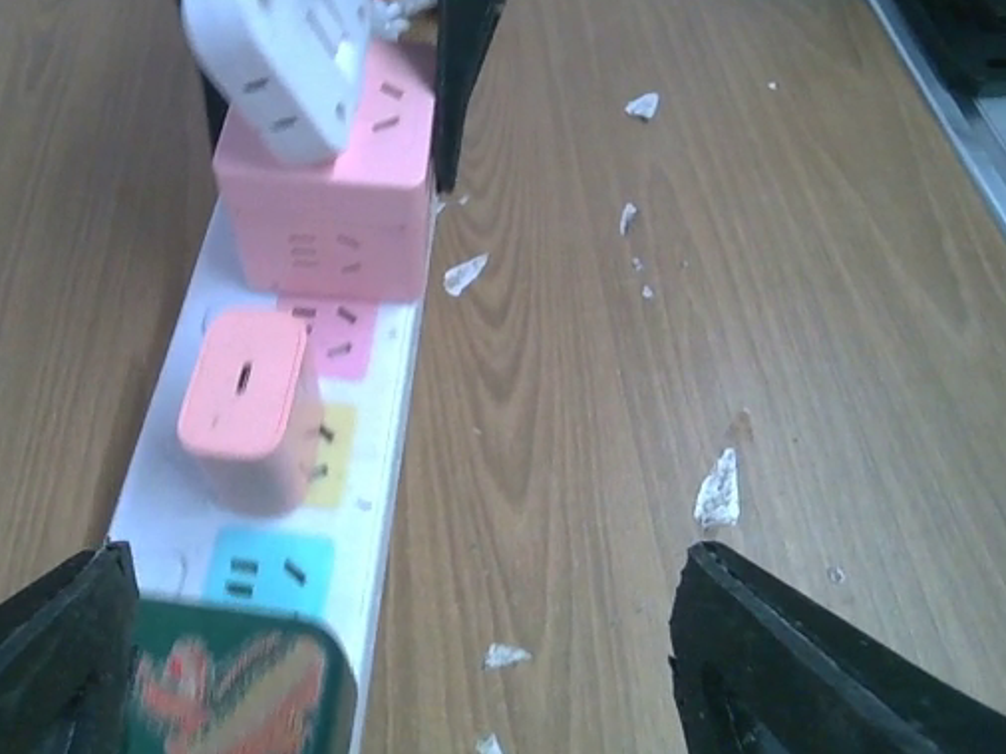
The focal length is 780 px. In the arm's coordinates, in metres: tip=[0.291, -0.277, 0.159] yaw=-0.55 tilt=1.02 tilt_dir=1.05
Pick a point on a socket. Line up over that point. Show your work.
Socket: at (263, 567)
Going straight down, the gripper lands at: (430, 723)
Gap right in the image: about -0.044 m
Gap up in the image: about 0.035 m
Image right, in the arm's axes = (cos(yaw), sin(yaw)) = (cos(-0.55), sin(-0.55)) = (0.853, -0.523)
Image up, in the arm's axes = (-sin(yaw), cos(yaw)) = (0.523, 0.853)
Move = gap right * image right + gap up * image up = -0.044 * (0.853, -0.523) + 0.035 * (0.523, 0.853) = (-0.019, 0.053) m
Goal = tip + move = (0.291, -0.277) + (-0.019, 0.053) = (0.272, -0.224) m
Distance to move = sqrt((-0.019)^2 + 0.053^2) = 0.056 m
Lined up already (within 0.02 m)? 0.056 >= 0.02, so no
